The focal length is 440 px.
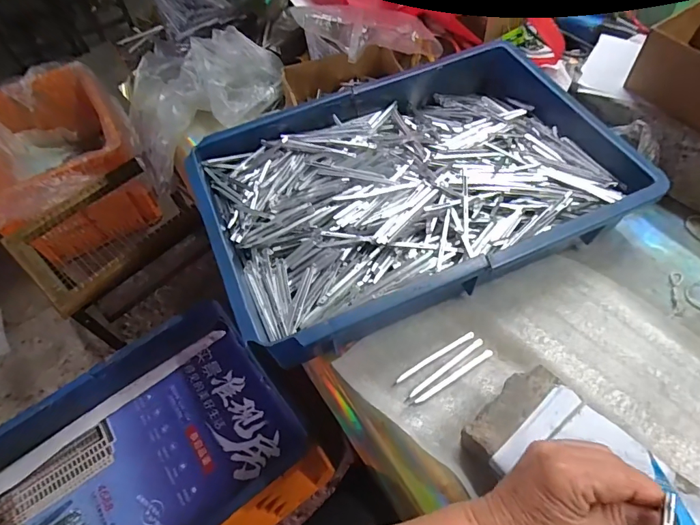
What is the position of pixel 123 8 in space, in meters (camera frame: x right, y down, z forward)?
(-0.737, -0.829, 1.441)

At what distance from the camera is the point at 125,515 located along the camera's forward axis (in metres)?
0.589

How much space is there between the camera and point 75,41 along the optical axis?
56.13 inches

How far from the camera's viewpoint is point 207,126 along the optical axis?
0.626 meters

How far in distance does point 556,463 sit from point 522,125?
0.388 m

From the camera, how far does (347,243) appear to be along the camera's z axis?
44.8 centimetres

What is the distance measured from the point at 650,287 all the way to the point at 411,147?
286mm

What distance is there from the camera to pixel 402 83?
0.539m

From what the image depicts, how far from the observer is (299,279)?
0.435 meters

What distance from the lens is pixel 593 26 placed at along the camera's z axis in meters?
0.619

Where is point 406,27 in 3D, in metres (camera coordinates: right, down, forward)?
(0.074, -0.310, 0.584)

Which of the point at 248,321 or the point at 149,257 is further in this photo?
the point at 149,257

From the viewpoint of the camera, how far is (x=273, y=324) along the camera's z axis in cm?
41.0

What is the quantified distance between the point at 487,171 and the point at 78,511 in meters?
0.675

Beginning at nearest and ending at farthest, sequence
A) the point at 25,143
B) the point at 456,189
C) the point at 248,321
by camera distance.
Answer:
the point at 248,321
the point at 456,189
the point at 25,143

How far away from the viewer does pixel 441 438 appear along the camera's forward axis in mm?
376

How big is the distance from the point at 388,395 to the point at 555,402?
13.7cm

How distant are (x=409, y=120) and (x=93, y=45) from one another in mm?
1450

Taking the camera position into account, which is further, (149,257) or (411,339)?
(149,257)

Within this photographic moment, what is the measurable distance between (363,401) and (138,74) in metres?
0.576

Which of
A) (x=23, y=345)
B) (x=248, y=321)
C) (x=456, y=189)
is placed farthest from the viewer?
(x=23, y=345)

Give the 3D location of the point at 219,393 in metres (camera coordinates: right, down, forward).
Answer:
(-0.200, 0.201, 0.677)

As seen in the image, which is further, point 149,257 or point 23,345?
point 23,345
